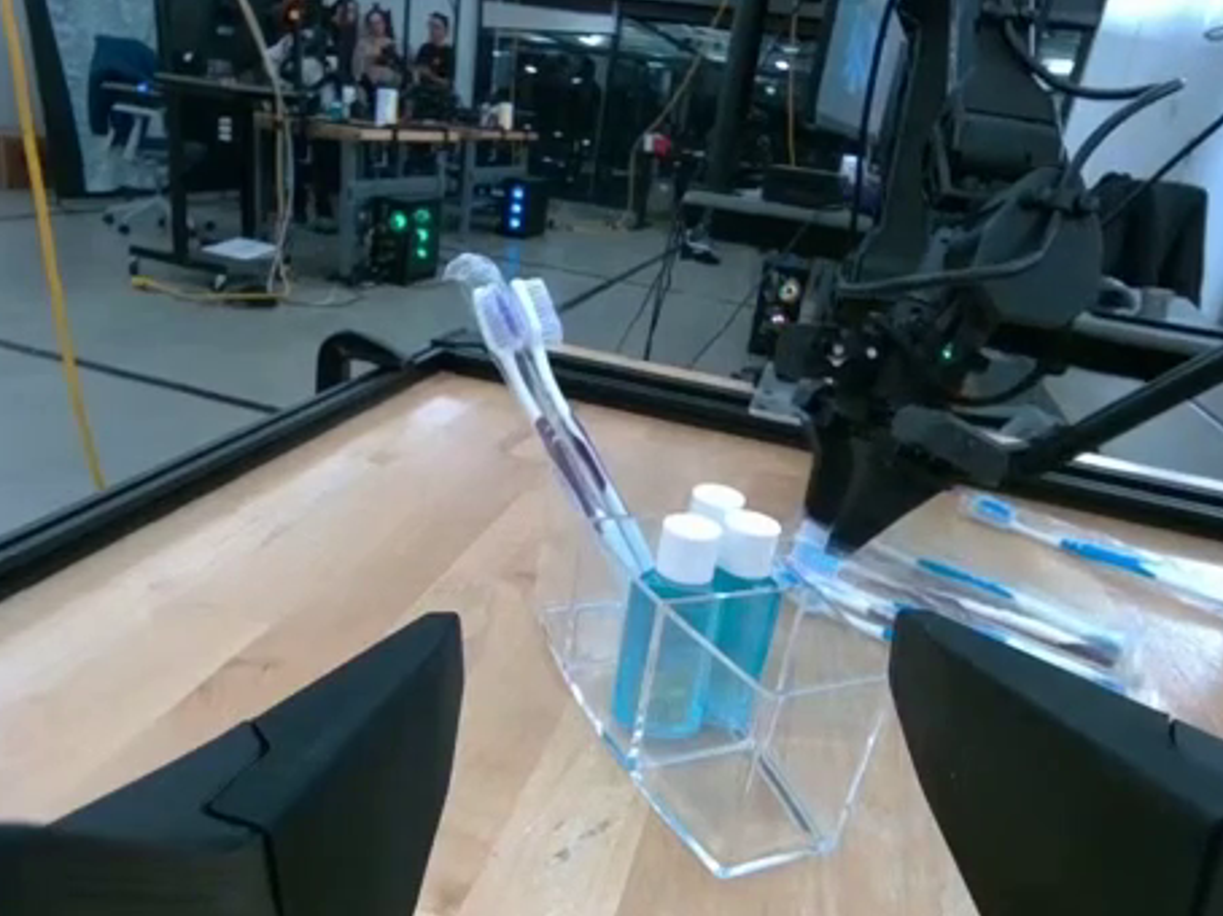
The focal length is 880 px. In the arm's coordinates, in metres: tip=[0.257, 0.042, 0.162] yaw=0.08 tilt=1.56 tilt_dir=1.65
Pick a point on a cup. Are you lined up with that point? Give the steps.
Cup: pixel (707, 723)
Going straight down, the gripper lands: below the picture
Gap right in the picture ~ 0.057 m
Gap up in the picture ~ 0.205 m
Picture right, in the arm's axes = (cos(yaw), sin(yaw)) = (cos(0.08), sin(0.08)) = (0.997, 0.080)
Picture up, in the arm's axes = (-sin(yaw), cos(yaw)) = (-0.080, 0.997)
Move = gap right * picture right + gap up * picture up = 0.057 * (0.997, 0.080) + 0.205 * (-0.080, 0.997) = (0.040, 0.209) m
New position = tip + move = (0.257, 0.042) + (0.040, 0.209) = (0.297, 0.251) m
Length of the move = sqrt(0.040**2 + 0.209**2) = 0.213 m
Lined up (within 0.02 m)? 0.213 >= 0.02, so no
